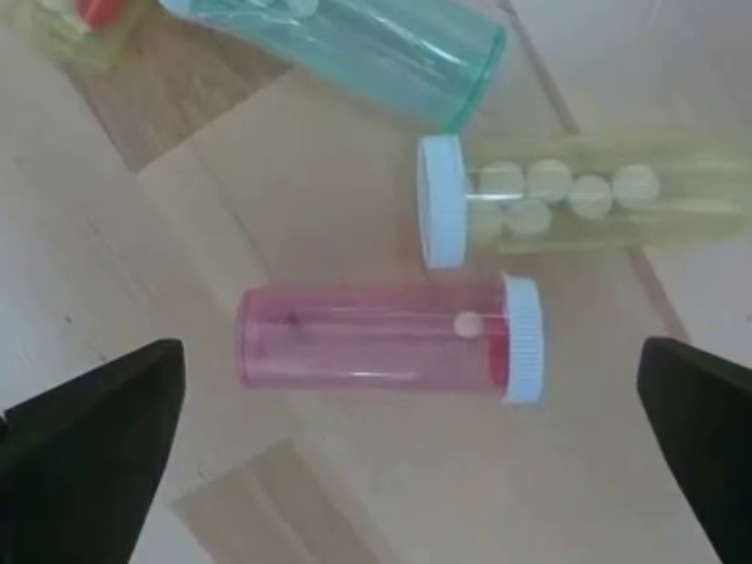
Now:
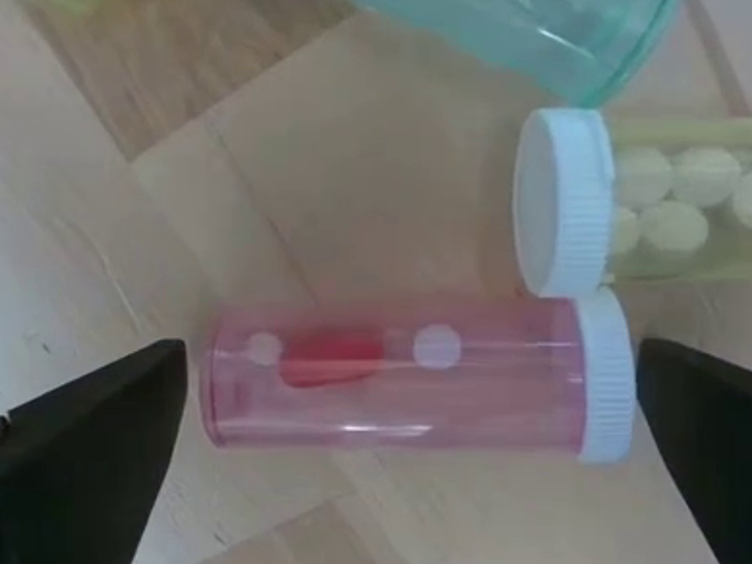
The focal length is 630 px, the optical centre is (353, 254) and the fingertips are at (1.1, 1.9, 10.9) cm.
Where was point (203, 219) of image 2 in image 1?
[190, 217]
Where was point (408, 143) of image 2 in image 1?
[338, 161]
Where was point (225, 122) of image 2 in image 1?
[205, 144]
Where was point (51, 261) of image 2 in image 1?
[75, 253]
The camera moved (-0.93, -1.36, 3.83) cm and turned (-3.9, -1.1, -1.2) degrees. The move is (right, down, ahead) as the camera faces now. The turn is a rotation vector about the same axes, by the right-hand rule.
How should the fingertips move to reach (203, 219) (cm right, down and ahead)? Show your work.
Same point in image 1: (190, 217)
Lens distortion: small
Corrected for the turn = (190, 217) rotated by (3.9, 1.1, 1.2) degrees = (203, 171)
Parallax in y = 171 − 219 = -48 px
Pixels from centre = 171 − 254 = -83 px
Depth = (focal length × move down − pixels from centre × move ahead) / parallax = (630 × (-1.36) − (-83) × 3.83) / (-48) = (-856.8 − (-317.89)) / (-48) = -538.91 / (-48) = 11.2 cm
Right of the camera = (x − centre x) × depth / focal length = (203 − 353) × 11.2 / 630 = -2.7 cm
Down from the camera = (y − centre y) × depth / focal length = (219 − 254) × 11.2 / 630 = -0.6 cm
From the fingertips = (right, down, depth) − fingertips = (-2.7, -0.6, 11.2) − (1.1, 1.9, 10.9) = (-3.8, -2.5, 0.3) cm
Between the fingers? no
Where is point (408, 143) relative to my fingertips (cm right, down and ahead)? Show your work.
Same point in image 1: (338, 161)
Lens distortion: small
Corrected for the turn = (338, 161) rotated by (3.9, 1.1, 1.2) degrees = (352, 117)
Parallax in x = 352 − 408 = -56 px
Pixels from centre = 352 − 353 = -1 px
Depth = (focal length × move right − pixels from centre × move ahead) / parallax = (630 × (-0.93) − (-1) × 3.83) / (-56) = (-585.9 − (-3.83)) / (-56) = -582.07 / (-56) = 10.4 cm
Right of the camera = (x − centre x) × depth / focal length = (408 − 353) × 10.4 / 630 = 0.9 cm
Down from the camera = (y − centre y) × depth / focal length = (143 − 254) × 10.4 / 630 = -1.8 cm
From the fingertips = (right, down, depth) − fingertips = (0.9, -1.8, 10.4) − (1.1, 1.9, 10.9) = (-0.2, -3.7, -0.5) cm
Between the fingers? no
